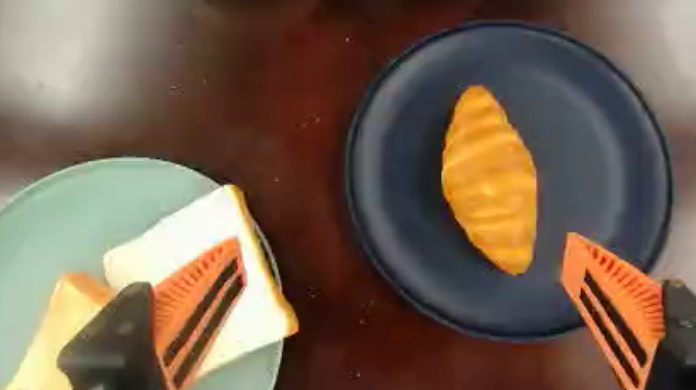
Query: Pushing the navy plate at (x=588, y=129) rightward: does that bring it nearer the image centre?
Result: no
Query: Suppose a toy car drives from the green plate at (x=56, y=228) straight to the photo's right side. Does it have to cross the middle of the photo?
Result: yes
Query: Would panning the wrist camera slightly left bring the navy plate at (x=588, y=129) nearer the image centre?
Result: no
